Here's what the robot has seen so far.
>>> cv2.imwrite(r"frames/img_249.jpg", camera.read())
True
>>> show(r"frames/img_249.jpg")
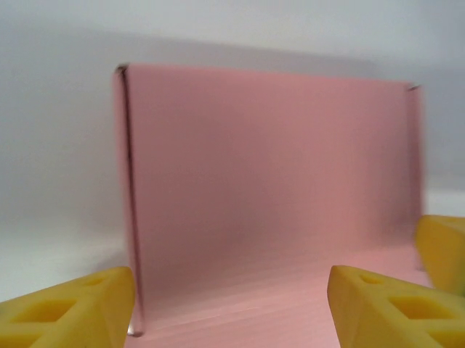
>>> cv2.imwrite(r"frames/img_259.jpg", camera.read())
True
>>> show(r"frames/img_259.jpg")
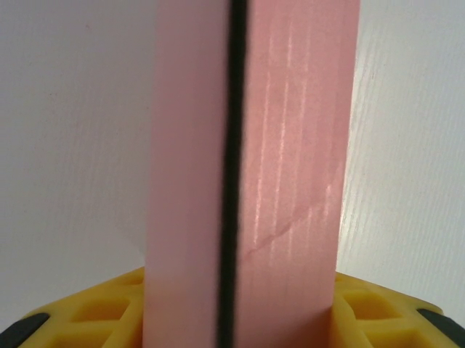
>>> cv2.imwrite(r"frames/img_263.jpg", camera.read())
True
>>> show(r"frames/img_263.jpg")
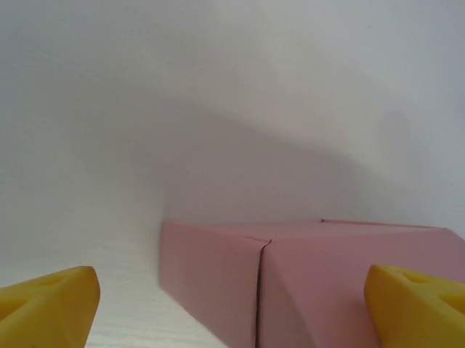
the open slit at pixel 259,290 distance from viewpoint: 97 mm
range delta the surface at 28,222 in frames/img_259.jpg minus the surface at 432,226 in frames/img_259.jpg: -27 mm
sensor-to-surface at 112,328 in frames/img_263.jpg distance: 164 mm
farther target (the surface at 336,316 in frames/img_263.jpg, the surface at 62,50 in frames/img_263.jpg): the surface at 62,50 in frames/img_263.jpg
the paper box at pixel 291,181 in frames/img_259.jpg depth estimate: 61 mm
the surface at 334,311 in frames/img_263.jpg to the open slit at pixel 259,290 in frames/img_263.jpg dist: 24 mm
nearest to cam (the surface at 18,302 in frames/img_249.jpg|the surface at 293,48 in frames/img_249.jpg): the surface at 18,302 in frames/img_249.jpg
